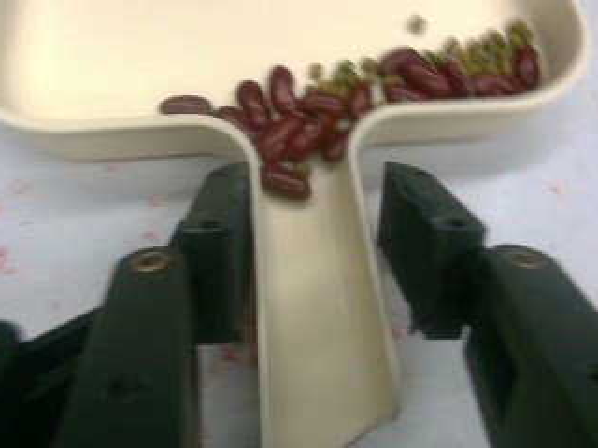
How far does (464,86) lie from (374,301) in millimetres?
63

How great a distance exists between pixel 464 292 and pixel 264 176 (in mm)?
54

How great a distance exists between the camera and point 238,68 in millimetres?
120

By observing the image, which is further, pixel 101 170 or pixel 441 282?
pixel 101 170

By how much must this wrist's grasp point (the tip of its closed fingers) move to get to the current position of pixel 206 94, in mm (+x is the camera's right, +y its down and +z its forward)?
(-31, -33, 9)

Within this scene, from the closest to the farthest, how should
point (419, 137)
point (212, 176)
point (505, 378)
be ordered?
1. point (505, 378)
2. point (212, 176)
3. point (419, 137)

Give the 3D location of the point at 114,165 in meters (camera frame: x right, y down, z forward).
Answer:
(-0.053, -0.017, 0.115)

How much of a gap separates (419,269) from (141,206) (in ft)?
0.252

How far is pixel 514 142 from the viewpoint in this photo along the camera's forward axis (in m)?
0.124

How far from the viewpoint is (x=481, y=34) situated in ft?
0.405

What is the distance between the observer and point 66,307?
0.332ft

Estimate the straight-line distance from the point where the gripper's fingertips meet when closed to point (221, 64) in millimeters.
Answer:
53

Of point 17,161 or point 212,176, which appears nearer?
point 212,176

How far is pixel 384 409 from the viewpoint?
86mm

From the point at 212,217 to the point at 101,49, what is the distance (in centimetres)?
8.9

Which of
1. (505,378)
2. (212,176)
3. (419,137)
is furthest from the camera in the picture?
(419,137)

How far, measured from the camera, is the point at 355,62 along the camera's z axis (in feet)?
0.394

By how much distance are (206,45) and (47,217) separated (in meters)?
0.068

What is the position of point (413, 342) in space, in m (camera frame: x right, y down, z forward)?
(0.028, 0.029, 0.099)

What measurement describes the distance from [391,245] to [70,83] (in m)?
0.104

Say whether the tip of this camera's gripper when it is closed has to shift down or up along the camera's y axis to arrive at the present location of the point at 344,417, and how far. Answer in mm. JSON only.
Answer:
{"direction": "down", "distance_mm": 47}

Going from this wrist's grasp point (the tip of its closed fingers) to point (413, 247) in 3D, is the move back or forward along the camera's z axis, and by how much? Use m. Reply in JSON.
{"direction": "back", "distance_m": 0.034}

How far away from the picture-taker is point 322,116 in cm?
10.6

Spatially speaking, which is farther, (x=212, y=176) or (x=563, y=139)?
(x=563, y=139)

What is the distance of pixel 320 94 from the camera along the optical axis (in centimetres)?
10.7

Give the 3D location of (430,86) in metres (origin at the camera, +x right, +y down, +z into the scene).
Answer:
(0.035, -0.037, 0.109)

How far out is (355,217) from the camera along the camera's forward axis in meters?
0.096
